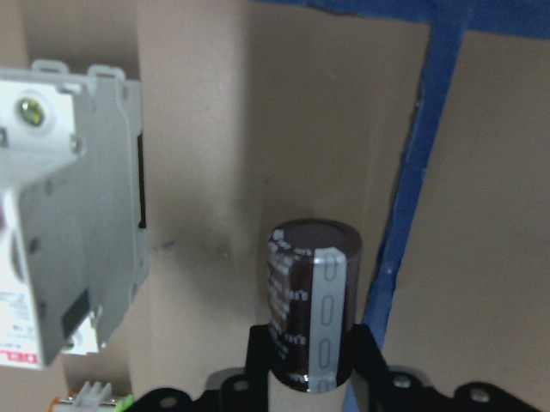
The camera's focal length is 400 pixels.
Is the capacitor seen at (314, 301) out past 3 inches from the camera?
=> yes
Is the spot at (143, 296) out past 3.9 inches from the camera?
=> yes
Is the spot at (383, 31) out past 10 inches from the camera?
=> no
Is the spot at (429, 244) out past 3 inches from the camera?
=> yes
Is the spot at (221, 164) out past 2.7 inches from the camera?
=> yes
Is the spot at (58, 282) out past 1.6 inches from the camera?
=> yes
